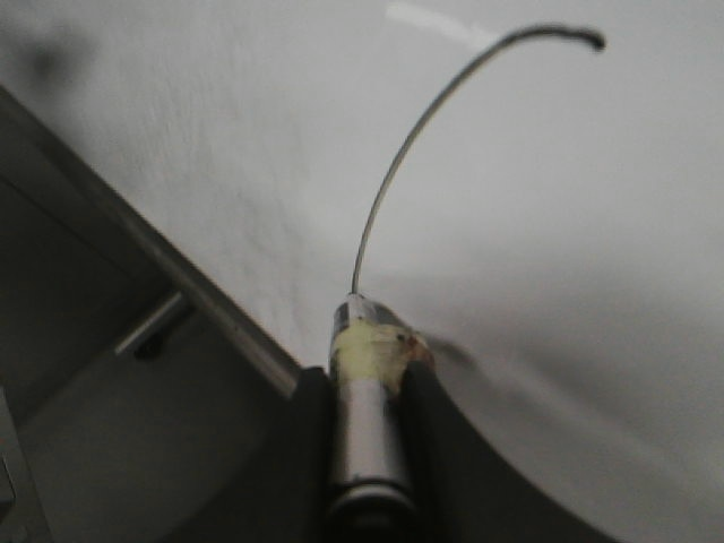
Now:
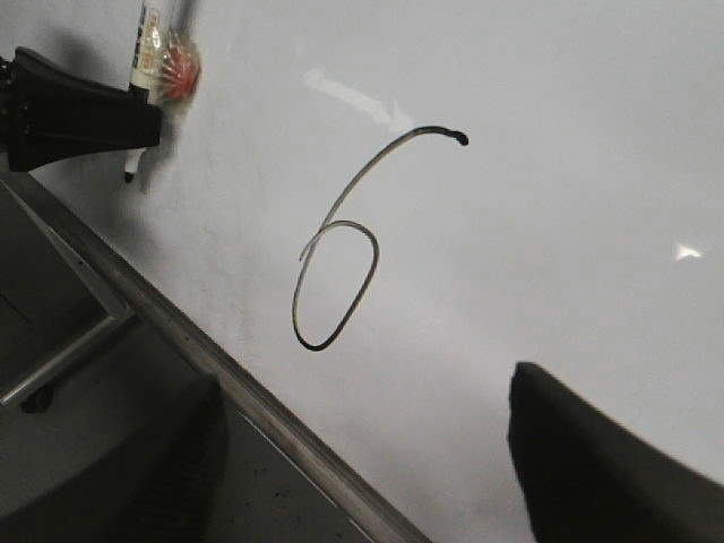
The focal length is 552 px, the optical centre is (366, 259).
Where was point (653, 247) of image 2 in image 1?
out of view
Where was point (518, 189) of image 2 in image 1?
[694, 118]
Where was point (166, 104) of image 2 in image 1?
moved
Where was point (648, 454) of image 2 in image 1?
on the gripper
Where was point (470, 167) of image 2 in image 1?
[603, 88]
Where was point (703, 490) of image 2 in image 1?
on the gripper
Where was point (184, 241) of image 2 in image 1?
[222, 213]
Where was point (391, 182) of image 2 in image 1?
[474, 122]
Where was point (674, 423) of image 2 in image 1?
out of view
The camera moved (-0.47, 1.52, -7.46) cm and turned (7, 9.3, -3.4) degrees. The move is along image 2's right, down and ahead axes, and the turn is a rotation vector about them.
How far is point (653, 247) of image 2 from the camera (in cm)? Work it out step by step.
Match in image 1: out of view, so can't triangulate
Depth ≈ 18.9 cm
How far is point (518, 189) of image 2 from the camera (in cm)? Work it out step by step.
Match in image 1: (694, 118)
Lens distortion: small
Corrected for the turn = (694, 118) rotated by (-7, -9.3, 3.4) degrees = (582, 211)
Parallax in x = 582 - 518 = 64 px
Pixels from centre = 582 - 366 = 216 px
Depth = (focal length * move right - pixels from centre * move ahead) / parallax = (552 * (-0.47) - 216 * (-7.46)) / 64 = (-259.44 - (-1611.36)) / 64 = 1351.92 / 64 = 21.1 cm
